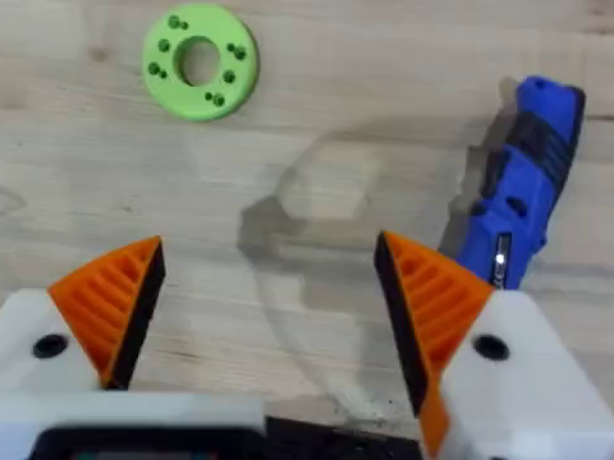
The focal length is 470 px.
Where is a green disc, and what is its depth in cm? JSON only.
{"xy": [197, 21], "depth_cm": 35.6}
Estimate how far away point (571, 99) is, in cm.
31.1
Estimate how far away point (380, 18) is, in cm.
35.6
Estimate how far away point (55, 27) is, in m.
0.393
